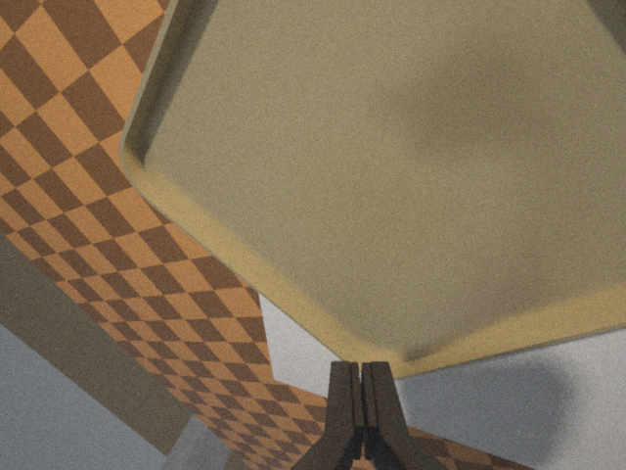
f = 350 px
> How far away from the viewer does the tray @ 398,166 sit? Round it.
16 centimetres.
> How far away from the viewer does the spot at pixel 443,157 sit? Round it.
15 centimetres.
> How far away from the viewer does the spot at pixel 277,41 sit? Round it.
14 centimetres.
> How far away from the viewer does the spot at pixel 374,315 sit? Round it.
22 centimetres.
